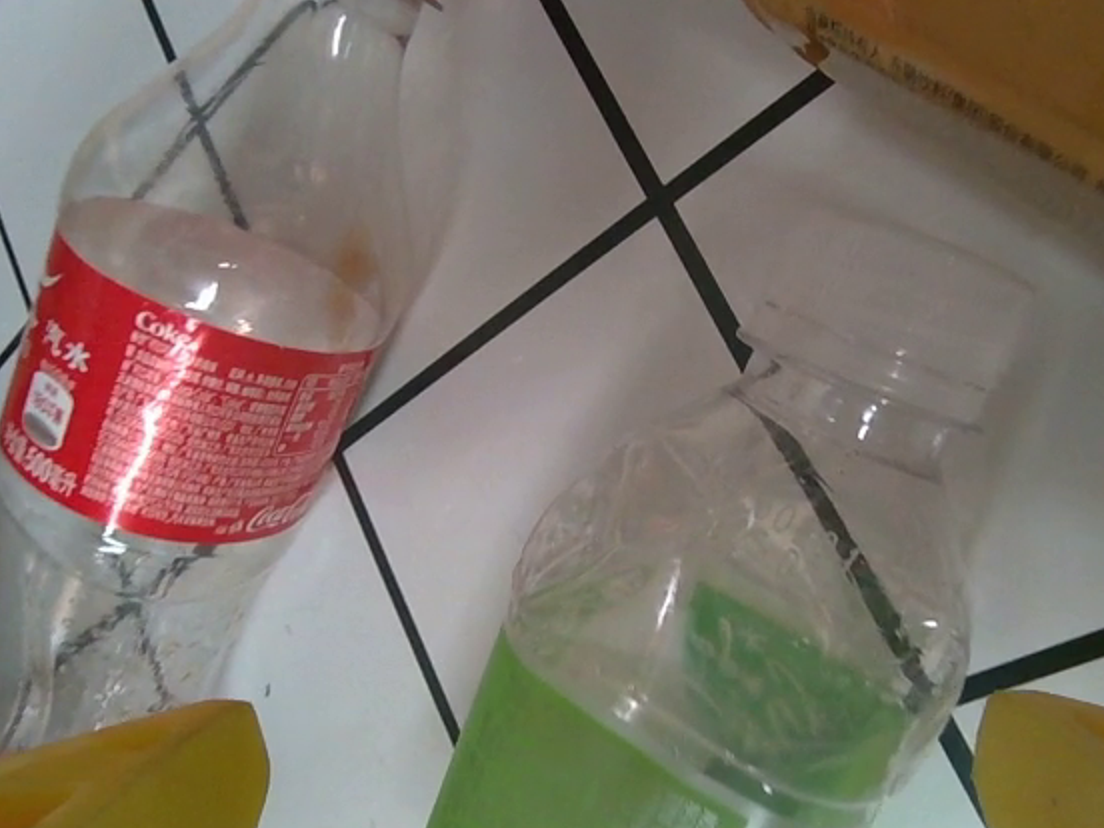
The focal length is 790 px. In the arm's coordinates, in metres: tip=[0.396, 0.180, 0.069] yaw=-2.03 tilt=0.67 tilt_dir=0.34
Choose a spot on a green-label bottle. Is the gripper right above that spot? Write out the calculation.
Green-label bottle: pixel (703, 761)
Spot straight below the gripper: (619, 738)
Offset right in the picture: about 0.012 m
Offset up in the picture: about -0.001 m
Picture right, in the arm's axes = (cos(yaw), sin(yaw)) = (cos(-2.03), sin(-2.03)) = (-0.443, -0.896)
Picture up, in the arm's axes = (-sin(yaw), cos(yaw)) = (0.896, -0.443)
Move = offset right * picture right + offset up * picture up = 0.012 * (-0.443, -0.896) + (-0.001) * (0.896, -0.443) = (-0.006, -0.010) m
Target = tip + move = (0.396, 0.180) + (-0.006, -0.010) = (0.390, 0.170) m
Distance to move = sqrt((-0.006)^2 + (-0.010)^2) = 0.012 m
Lined up (within 0.02 m)? 0.012 < 0.02, so yes
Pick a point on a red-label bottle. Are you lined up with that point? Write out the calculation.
Red-label bottle: pixel (185, 401)
Spot straight below the gripper: (619, 738)
Offset right in the picture: about -0.086 m
Offset up in the picture: about 0.043 m
Picture right, in the arm's axes = (cos(yaw), sin(yaw)) = (cos(-2.03), sin(-2.03)) = (-0.443, -0.896)
Picture up, in the arm's axes = (-sin(yaw), cos(yaw)) = (0.896, -0.443)
Move = offset right * picture right + offset up * picture up = -0.086 * (-0.443, -0.896) + 0.043 * (0.896, -0.443) = (0.077, 0.058) m
Target = tip + move = (0.396, 0.180) + (0.077, 0.058) = (0.473, 0.238) m
Distance to move = sqrt(0.077^2 + 0.058^2) = 0.096 m
Lined up (within 0.02 m)? 0.096 >= 0.02, so no
